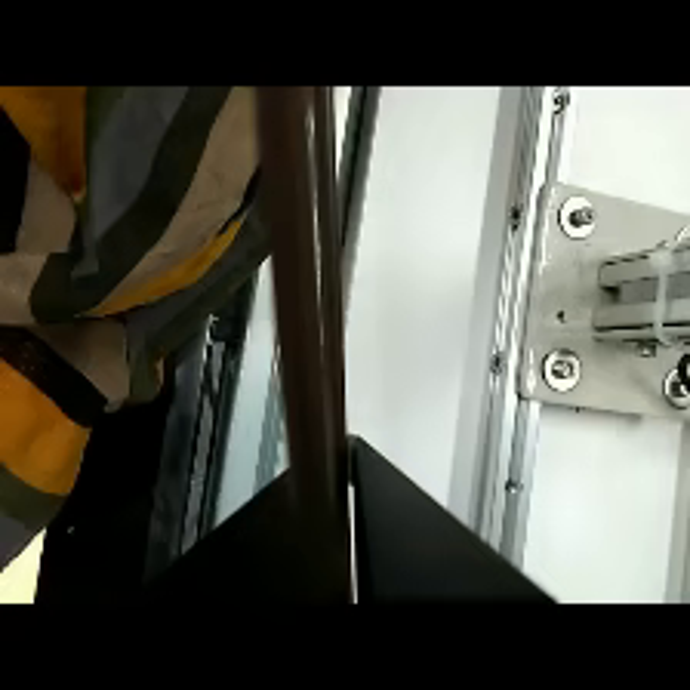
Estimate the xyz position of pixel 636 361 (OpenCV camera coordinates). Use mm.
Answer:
(149, 2, 351)

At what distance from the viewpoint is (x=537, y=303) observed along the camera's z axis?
0.336 metres

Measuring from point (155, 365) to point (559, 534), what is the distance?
8.22 inches

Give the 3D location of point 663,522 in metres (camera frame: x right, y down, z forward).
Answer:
(0.174, 0.084, 0.377)

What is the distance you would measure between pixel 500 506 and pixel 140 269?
0.199 meters

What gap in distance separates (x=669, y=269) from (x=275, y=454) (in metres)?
0.179

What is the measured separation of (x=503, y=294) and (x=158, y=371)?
0.161 metres

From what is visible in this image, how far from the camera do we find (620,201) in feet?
1.149

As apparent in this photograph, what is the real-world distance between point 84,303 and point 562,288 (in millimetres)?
213

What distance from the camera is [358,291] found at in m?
0.324

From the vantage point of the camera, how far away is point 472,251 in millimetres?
342

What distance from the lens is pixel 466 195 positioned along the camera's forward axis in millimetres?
341

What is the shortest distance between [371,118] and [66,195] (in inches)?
5.79

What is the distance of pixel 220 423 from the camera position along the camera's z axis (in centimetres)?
31.1

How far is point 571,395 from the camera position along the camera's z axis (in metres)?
0.339

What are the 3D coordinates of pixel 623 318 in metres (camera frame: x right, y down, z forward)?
(0.132, -0.017, 0.324)

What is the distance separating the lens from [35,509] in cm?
27.5

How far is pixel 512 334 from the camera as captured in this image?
338mm
